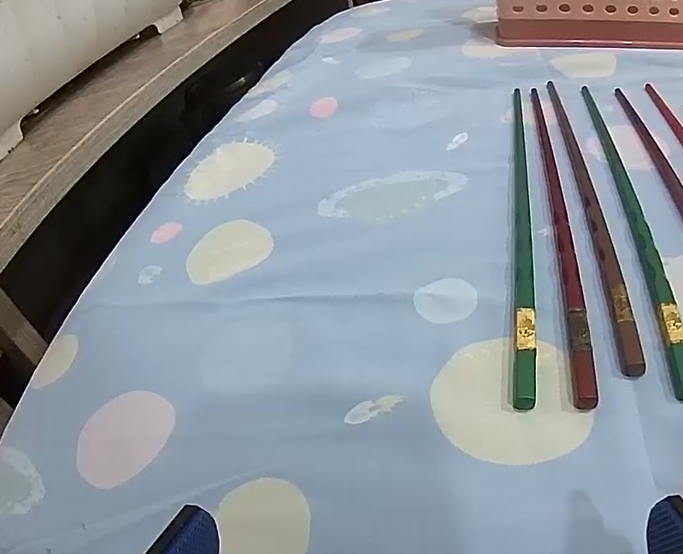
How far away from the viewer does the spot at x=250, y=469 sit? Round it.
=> 17 cm
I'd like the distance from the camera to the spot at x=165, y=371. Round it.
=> 22 cm
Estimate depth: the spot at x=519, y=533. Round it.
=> 13 cm
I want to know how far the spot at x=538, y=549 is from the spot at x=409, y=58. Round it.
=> 38 cm
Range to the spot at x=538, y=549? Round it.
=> 12 cm
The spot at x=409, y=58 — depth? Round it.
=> 41 cm
